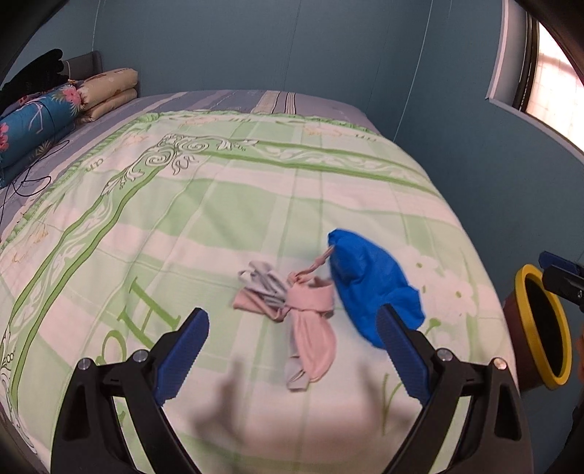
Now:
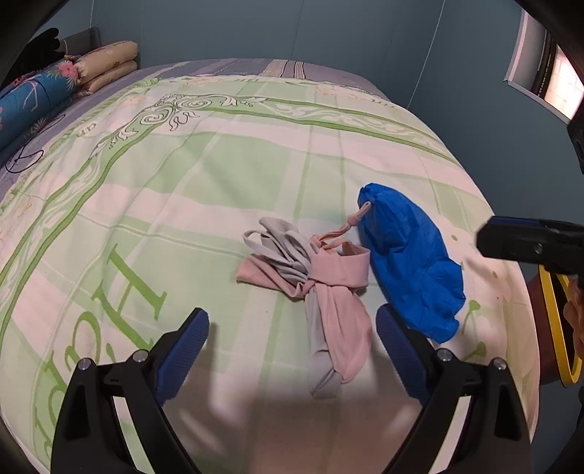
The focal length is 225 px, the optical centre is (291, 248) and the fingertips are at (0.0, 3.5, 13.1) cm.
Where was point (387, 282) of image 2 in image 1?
[349, 306]
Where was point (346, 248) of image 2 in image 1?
[317, 281]
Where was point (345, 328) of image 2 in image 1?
[313, 341]
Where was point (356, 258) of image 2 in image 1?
[322, 290]
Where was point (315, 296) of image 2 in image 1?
[290, 318]
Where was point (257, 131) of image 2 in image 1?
[249, 177]
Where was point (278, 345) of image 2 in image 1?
[263, 353]
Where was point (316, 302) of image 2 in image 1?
[290, 322]
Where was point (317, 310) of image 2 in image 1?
[291, 328]
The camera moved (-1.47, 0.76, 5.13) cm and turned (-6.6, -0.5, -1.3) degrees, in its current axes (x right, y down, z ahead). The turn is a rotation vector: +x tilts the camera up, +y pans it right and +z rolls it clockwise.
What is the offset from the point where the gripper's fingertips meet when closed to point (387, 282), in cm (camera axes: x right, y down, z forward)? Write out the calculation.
In image 1: (349, 306)
Lens distortion: too large to triangulate
Estimated depth ≈ 14.6 cm
Right of the camera ≈ 6.7 cm
Down from the camera ≈ 2.4 cm
From the fingertips = (right, down, depth) - fingertips = (6.7, 2.4, 14.6) - (0.0, 3.5, 13.1) = (6.7, -1.1, 1.5) cm
Would the fingertips close on that exact spot? no
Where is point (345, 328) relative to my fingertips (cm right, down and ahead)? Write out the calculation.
In image 1: (313, 341)
Lens distortion: small
Without the rotation = (313, 341) rotated by (6.6, 0.5, 1.3) degrees = (312, 312)
Disparity in x = 312 - 345 = -33 px
Pixels from centre = 312 - 291 = 21 px
Depth = (focal length · move right - pixels from centre · move ahead) / disparity = (225 · (-1.47) - 21 · 5.13) / (-33) = (-330.75 - 107.73) / (-33) = -438.48 / (-33) = 13.3 cm
Right of the camera ≈ 3.4 cm
Down from the camera ≈ 5.1 cm
From the fingertips = (right, down, depth) - fingertips = (3.4, 5.1, 13.3) - (0.0, 3.5, 13.1) = (3.4, 1.6, 0.2) cm
Would the fingertips close on that exact spot? maybe
